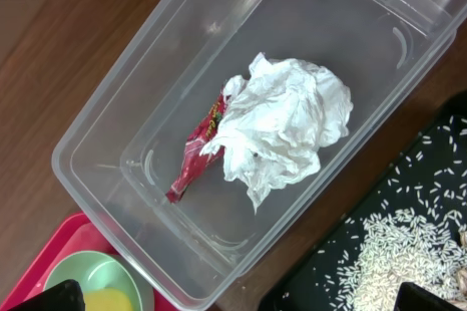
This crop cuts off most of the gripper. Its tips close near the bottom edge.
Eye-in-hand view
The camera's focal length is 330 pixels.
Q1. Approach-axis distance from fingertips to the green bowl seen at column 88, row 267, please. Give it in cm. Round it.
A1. 20

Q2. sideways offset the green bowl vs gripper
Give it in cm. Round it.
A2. left 16

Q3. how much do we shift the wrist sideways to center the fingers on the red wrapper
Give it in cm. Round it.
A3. left 4

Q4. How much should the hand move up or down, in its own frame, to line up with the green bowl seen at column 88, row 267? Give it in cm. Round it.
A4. down 16

